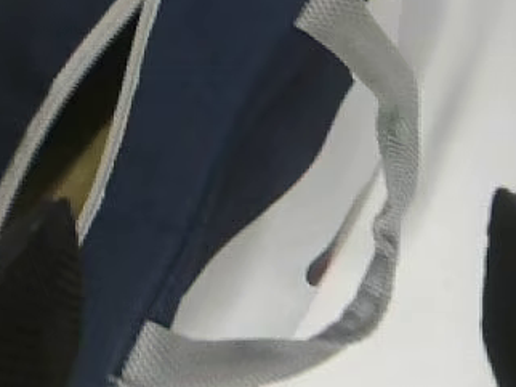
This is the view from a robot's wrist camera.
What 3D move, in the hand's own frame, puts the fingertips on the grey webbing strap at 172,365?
2.9 cm left / 8.5 cm down / 6.6 cm forward

